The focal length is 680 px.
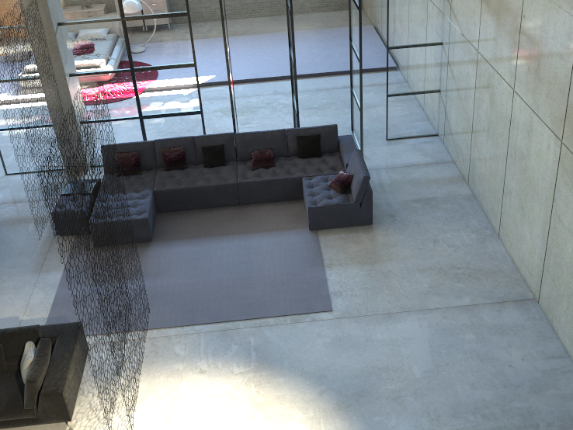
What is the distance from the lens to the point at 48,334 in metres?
7.86

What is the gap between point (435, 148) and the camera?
471 inches

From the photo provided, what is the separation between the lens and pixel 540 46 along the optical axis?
7510mm

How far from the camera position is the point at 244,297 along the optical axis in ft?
29.6

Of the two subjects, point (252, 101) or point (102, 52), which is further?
point (252, 101)

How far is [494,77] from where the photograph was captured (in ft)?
29.7

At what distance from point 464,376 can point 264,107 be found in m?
7.66

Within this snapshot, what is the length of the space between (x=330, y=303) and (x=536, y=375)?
254 centimetres

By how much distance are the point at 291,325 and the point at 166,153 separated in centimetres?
387

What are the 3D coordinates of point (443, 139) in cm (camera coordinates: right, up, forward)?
(279, 135, 1200)

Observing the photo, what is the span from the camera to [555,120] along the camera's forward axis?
7374 mm

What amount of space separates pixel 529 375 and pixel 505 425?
0.77m

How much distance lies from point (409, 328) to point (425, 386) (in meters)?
0.88

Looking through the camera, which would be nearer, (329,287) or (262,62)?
(329,287)

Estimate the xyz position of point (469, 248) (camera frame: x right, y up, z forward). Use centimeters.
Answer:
(254, -46, 956)

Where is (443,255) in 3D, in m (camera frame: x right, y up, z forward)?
(2.17, -0.55, 9.47)

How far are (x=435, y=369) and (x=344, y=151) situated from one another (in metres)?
4.15

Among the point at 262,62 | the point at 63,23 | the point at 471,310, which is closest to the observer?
the point at 471,310

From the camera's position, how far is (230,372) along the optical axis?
7983 millimetres

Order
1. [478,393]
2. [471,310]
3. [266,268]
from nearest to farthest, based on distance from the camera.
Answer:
[478,393] < [471,310] < [266,268]

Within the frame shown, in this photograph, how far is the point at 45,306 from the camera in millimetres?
9138

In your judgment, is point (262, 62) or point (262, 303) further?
point (262, 62)

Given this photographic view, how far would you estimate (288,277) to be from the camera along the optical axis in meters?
9.29
